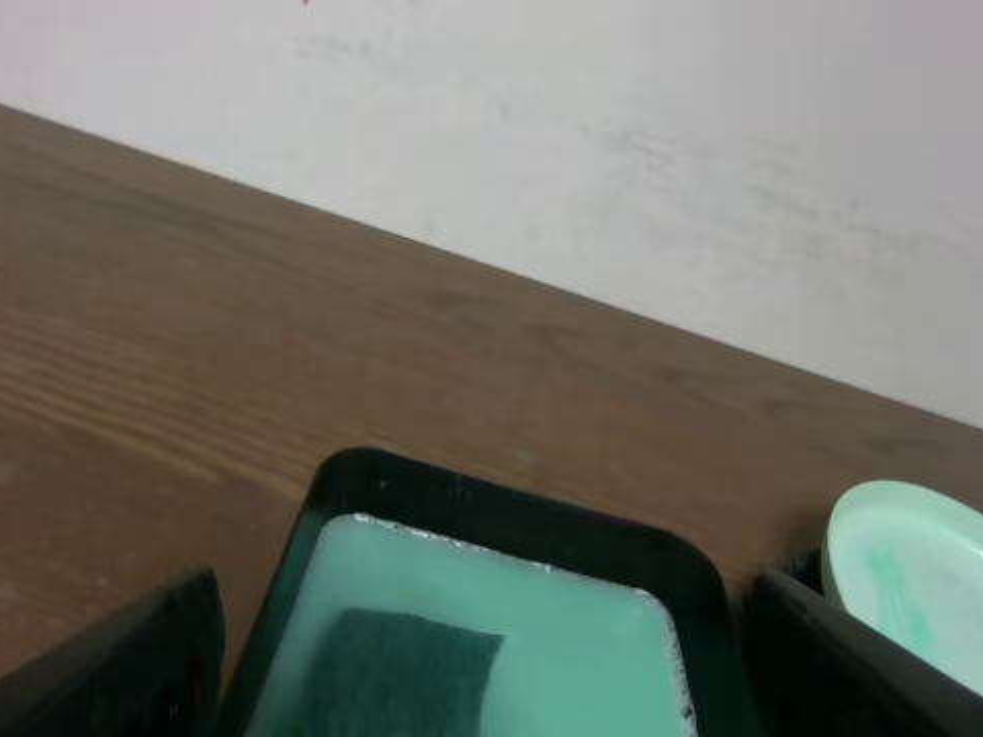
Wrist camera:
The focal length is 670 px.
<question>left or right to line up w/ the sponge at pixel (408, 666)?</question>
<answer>left</answer>
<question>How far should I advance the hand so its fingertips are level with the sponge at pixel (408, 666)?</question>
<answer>approximately 4 in</answer>
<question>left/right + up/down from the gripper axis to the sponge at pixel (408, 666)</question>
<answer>1 in left, then 6 in down</answer>
